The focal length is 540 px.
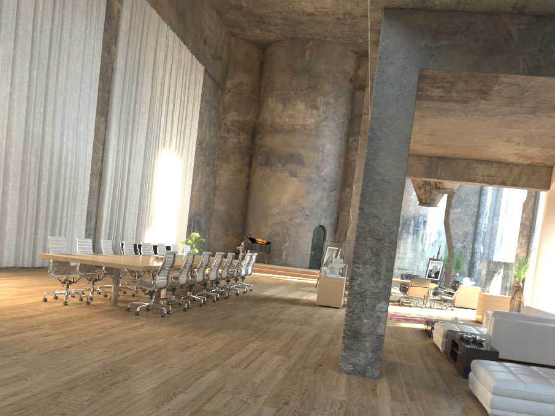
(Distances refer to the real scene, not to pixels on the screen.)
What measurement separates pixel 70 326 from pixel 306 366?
298cm

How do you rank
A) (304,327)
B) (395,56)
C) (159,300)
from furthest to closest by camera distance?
(159,300) → (304,327) → (395,56)

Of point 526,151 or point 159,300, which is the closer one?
point 159,300

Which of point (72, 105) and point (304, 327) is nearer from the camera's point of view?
point (304, 327)

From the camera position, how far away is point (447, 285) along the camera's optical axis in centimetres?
1933

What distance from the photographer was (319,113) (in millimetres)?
27724

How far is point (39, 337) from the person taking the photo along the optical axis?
18.7ft

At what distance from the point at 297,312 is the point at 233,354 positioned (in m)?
4.94

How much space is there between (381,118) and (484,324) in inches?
239

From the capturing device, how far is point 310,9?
24715 millimetres

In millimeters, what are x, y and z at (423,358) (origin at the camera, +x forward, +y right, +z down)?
(7067, 1978, 2025)

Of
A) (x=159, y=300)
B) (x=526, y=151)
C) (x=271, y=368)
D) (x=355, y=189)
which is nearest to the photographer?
(x=271, y=368)

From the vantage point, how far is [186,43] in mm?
22949

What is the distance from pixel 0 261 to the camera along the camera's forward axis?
1217 centimetres

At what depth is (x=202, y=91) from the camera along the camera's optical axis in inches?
993

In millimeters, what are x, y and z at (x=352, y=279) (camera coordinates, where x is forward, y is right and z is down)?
(5717, 808, 762)

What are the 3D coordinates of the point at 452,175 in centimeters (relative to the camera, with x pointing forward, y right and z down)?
(1310, 420, -77)

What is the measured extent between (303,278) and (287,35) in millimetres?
12258

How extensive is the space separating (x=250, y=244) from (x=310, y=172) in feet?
15.9

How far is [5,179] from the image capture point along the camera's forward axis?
484 inches

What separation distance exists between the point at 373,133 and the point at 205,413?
3.42 m

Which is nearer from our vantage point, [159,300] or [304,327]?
[304,327]

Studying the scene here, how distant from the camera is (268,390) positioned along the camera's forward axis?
4.60m
